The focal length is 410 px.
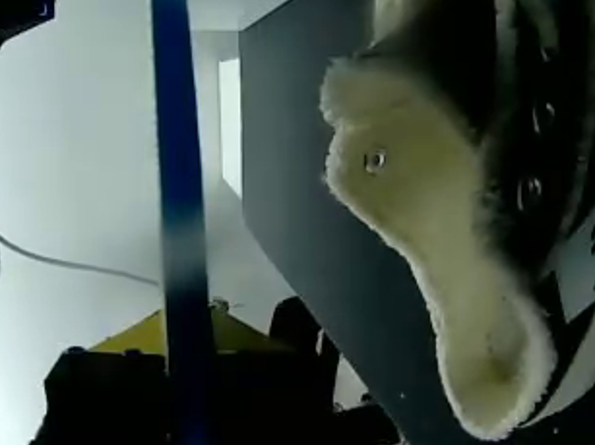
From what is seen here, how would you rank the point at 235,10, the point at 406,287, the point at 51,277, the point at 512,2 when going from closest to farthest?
the point at 512,2
the point at 406,287
the point at 235,10
the point at 51,277

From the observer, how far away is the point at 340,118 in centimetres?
12.5

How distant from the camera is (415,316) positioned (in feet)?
0.905

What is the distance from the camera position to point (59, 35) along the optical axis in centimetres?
113.6

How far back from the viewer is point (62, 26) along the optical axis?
112.8 centimetres

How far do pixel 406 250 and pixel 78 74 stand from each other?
142.6cm

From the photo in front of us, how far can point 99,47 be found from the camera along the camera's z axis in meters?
1.208

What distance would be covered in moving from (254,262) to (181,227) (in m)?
1.731

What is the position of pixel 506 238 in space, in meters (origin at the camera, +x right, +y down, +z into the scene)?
(0.050, 0.005, 0.088)

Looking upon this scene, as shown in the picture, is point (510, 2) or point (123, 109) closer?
point (510, 2)

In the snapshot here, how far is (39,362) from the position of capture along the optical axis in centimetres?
154.1

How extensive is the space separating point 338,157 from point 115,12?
1.407m

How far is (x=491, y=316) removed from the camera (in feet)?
0.484

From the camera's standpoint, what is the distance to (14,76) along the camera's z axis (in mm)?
1119

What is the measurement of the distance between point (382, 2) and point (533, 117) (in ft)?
0.235

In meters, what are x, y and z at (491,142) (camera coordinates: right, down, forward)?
(0.045, -0.016, 0.084)

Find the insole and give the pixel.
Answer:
(175,151)

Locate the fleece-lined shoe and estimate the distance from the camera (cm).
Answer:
(501, 192), 8.6 cm

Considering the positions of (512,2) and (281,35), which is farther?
(281,35)
